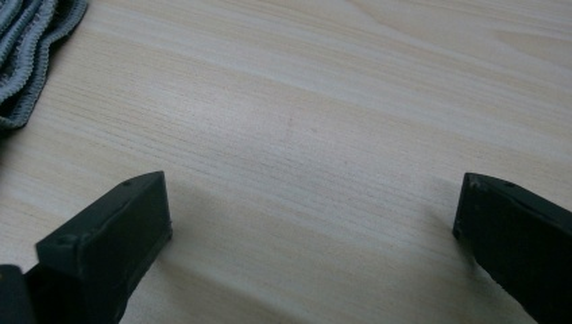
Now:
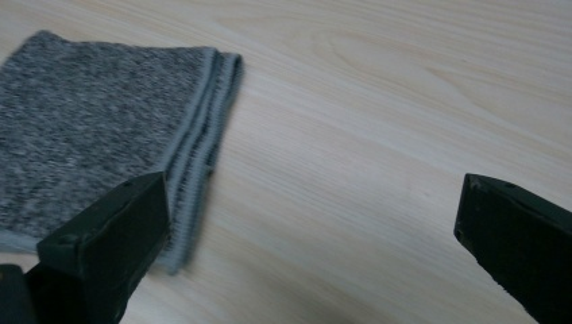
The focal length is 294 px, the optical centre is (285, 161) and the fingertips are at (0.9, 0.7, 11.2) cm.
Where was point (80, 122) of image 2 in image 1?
out of view
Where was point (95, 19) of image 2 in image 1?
out of view
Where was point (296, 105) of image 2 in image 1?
[151, 39]
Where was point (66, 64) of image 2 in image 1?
out of view
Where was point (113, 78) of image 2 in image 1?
out of view
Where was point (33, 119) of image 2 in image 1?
out of view
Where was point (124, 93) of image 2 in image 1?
out of view
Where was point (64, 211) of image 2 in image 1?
out of view
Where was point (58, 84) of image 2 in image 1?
out of view
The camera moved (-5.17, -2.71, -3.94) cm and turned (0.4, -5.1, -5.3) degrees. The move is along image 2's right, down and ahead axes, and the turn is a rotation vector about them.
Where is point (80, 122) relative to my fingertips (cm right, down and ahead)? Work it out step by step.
In image 1: out of view, so can't triangulate
Depth by eye ≈ 17.0 cm
Right of the camera ≈ -12.0 cm
Down from the camera ≈ -2.3 cm
Offset = (right, down, depth) - fingertips = (-12.0, -2.3, 17.0) - (0.9, 0.7, 11.2) = (-12.9, -3.0, 5.8) cm
Between the fingers? no
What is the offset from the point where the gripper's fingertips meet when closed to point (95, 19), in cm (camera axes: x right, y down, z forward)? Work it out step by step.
In image 1: out of view, so can't triangulate
Depth by eye ≈ 23.0 cm
Right of the camera ≈ -15.1 cm
Down from the camera ≈ -11.2 cm
Offset = (right, down, depth) - fingertips = (-15.1, -11.2, 23.0) - (0.9, 0.7, 11.2) = (-16.0, -11.9, 11.8) cm
Between the fingers? no
